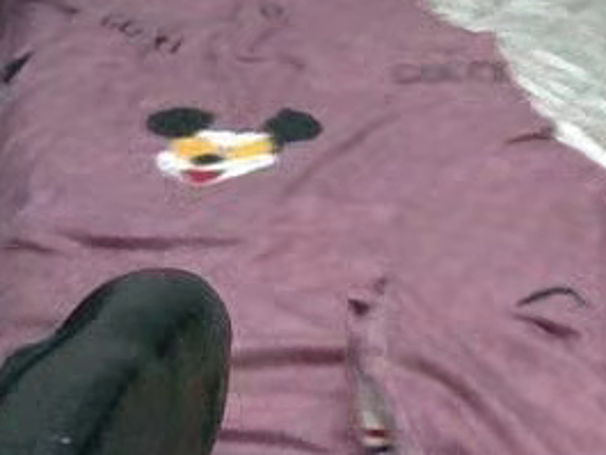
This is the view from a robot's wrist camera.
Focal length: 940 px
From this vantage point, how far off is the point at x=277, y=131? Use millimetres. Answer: 759 millimetres
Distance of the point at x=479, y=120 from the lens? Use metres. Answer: 0.760 metres
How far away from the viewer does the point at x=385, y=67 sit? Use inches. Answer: 33.7 inches
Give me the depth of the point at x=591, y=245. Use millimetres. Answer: 575 millimetres
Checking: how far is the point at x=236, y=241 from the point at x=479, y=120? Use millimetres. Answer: 258 millimetres
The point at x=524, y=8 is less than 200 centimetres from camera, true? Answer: Yes
